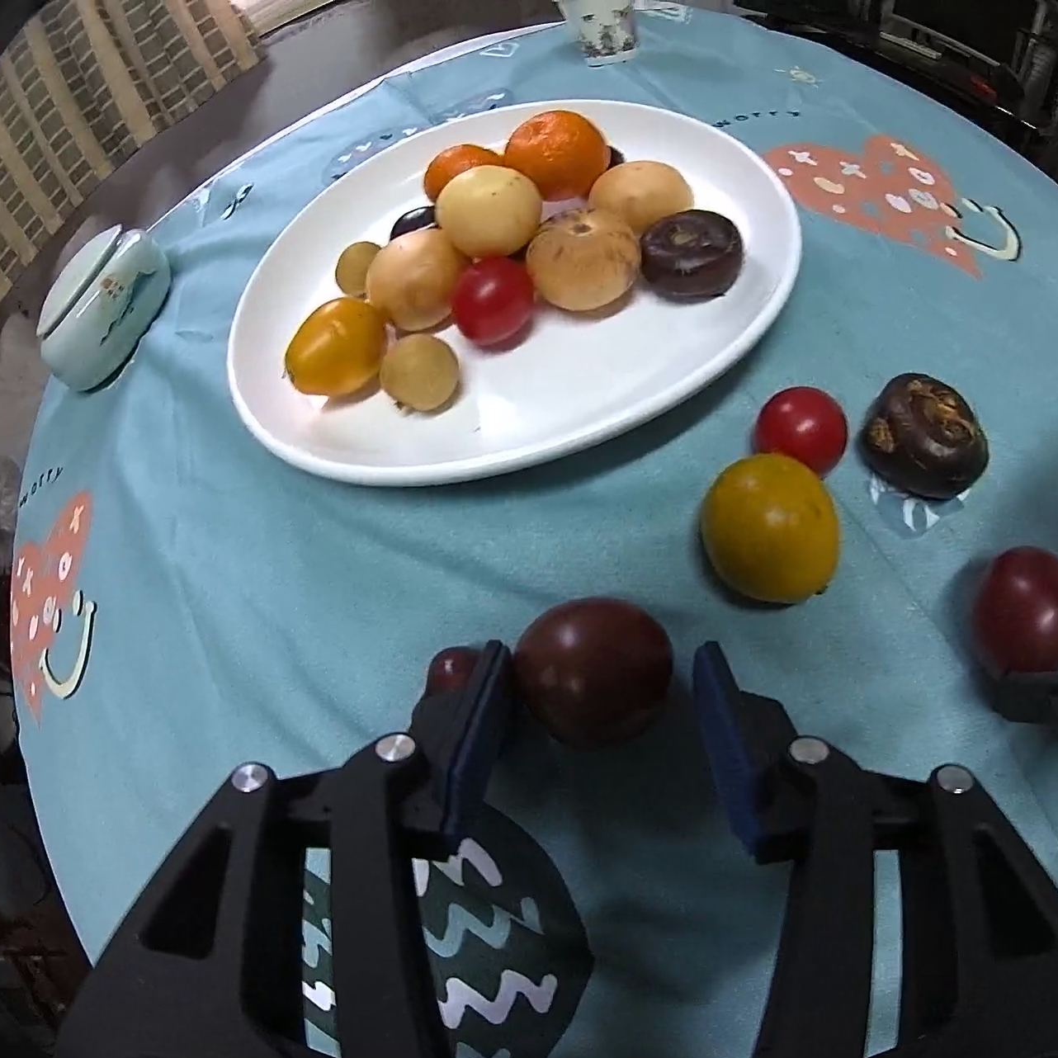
Query: Would the dark maroon fruit seen at 592,673 make it through a 7 cm-wide passage?
Options: Yes | No
Result: Yes
Query: Could you work out the distance between the dark maroon fruit seen at 592,673 and the small dark fruit seen at 452,668?
Options: 4.1 cm | 2.0 cm
Result: 4.1 cm
